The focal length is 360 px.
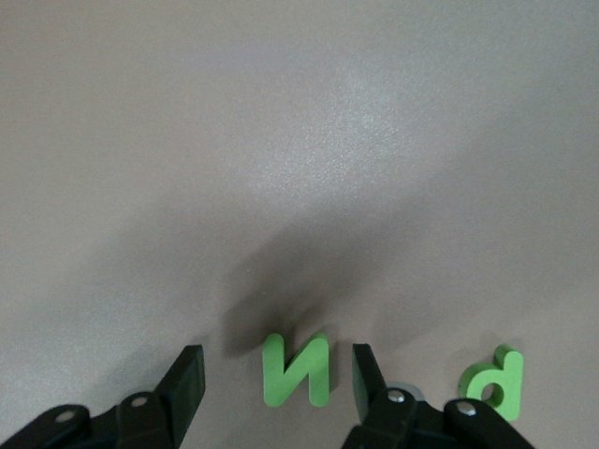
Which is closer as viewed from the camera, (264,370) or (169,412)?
(169,412)

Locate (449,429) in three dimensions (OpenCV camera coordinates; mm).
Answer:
(42, 57, 100)

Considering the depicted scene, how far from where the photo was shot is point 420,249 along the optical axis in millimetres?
165

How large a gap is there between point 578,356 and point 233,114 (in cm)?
19.4

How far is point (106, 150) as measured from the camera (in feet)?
0.532

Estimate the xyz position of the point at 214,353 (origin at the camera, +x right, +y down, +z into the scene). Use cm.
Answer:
(-4.0, 5.9, 16.7)

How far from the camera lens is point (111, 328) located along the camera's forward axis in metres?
0.166

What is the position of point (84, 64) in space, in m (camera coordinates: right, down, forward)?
(-0.097, -0.072, 0.160)

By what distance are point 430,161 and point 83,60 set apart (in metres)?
0.162

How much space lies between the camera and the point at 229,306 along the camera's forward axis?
166mm

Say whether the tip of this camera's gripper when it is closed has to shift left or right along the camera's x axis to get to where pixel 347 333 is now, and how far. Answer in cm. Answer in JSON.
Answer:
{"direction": "right", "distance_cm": 3.2}

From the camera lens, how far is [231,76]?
16.1 cm

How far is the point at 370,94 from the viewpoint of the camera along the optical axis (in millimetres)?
161

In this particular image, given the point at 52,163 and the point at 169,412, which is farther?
the point at 52,163

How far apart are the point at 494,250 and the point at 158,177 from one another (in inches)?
6.15

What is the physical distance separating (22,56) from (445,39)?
18.8cm

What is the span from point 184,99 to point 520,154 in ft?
0.503

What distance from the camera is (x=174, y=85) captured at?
161 mm

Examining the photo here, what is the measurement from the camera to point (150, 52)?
0.160 meters

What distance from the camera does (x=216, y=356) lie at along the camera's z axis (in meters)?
0.167

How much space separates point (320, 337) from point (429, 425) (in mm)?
65

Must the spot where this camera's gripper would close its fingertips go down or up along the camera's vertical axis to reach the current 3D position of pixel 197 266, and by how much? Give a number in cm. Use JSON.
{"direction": "up", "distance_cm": 4.1}

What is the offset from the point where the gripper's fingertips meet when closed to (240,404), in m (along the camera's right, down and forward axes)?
(-0.018, 0.024, 0.004)

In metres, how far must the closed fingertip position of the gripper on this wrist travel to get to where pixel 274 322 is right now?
0.016
